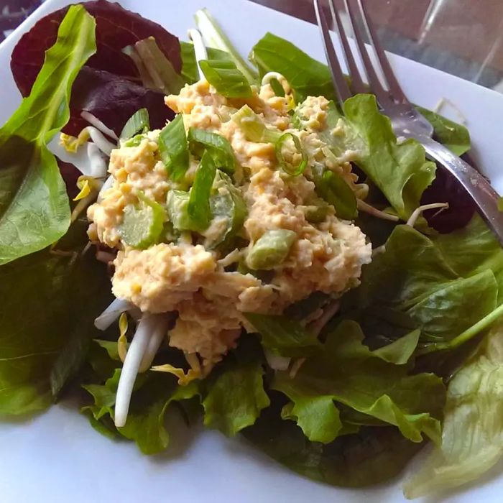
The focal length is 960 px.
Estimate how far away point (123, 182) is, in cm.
34.3
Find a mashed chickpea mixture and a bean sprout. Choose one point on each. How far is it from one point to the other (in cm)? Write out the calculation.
Mashed chickpea mixture: pixel (266, 210), depth ≈ 32.8 cm
Bean sprout: pixel (136, 361), depth ≈ 33.3 cm
Offset across the image ≈ 6.9 cm
Depth offset = 33.3 - 32.8 = 0.5 cm
Total distance = √(offset across the image² + depth offset²) = √(6.9² + 0.5²) = 6.9 cm
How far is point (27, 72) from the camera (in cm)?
39.4
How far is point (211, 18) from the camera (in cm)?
44.1
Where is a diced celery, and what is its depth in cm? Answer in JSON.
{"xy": [142, 223], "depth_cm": 33.3}
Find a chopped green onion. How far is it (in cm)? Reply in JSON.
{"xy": [202, 192], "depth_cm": 32.5}
